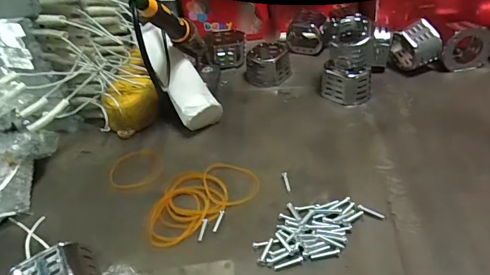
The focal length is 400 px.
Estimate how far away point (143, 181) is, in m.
0.405
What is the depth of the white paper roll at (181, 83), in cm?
45.7
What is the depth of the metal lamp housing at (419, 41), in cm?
48.7
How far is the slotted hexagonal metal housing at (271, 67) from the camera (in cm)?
53.1
